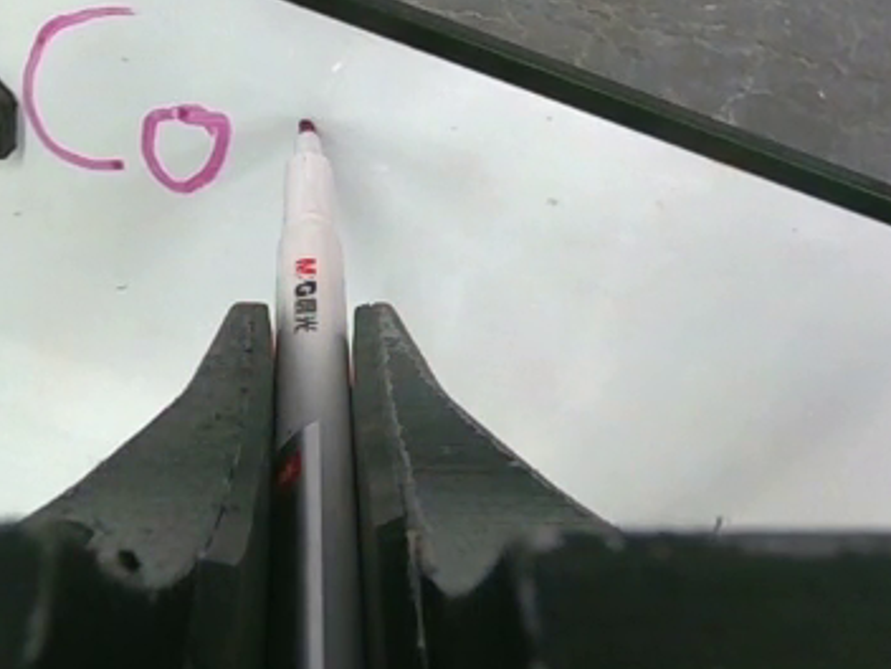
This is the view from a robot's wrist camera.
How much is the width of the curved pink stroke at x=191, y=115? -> about 1.6 cm
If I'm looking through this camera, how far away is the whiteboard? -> about 20.7 cm
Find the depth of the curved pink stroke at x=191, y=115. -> about 19.9 cm
